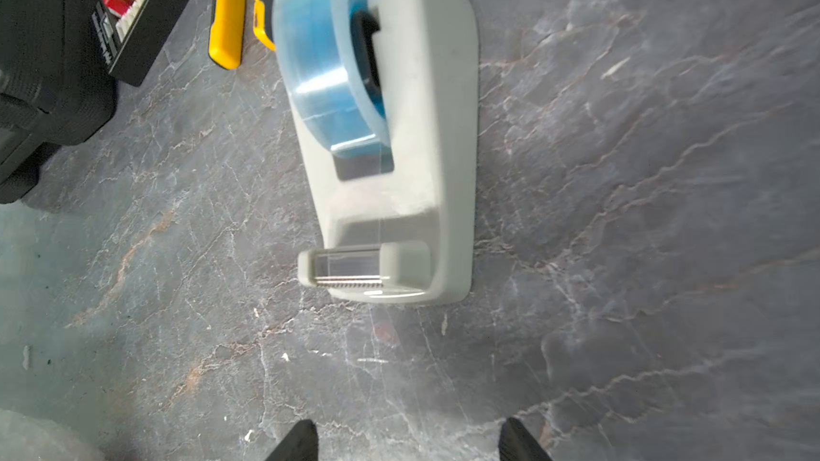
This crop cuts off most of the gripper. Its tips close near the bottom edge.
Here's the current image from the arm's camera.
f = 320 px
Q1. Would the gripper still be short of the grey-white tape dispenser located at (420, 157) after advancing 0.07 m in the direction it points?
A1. No.

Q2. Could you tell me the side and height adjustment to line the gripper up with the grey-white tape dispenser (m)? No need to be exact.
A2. 0.00 right; 0.07 up

